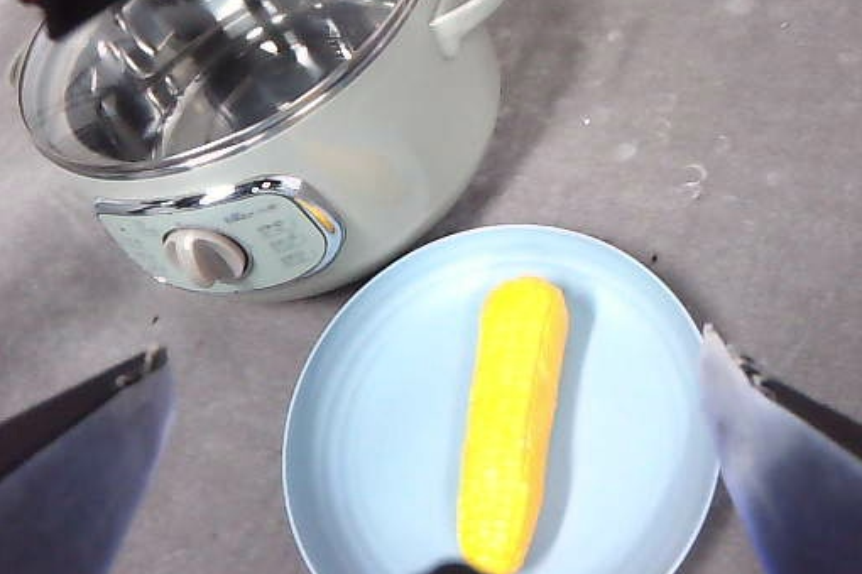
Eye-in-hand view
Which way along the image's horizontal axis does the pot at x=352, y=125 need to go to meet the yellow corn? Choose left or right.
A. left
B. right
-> B.
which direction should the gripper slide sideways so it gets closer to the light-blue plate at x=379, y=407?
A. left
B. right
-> A.
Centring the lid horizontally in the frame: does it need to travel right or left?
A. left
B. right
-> B.
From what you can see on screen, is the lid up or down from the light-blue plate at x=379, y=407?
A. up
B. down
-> A.
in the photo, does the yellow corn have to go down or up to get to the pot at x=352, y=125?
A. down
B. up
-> B.
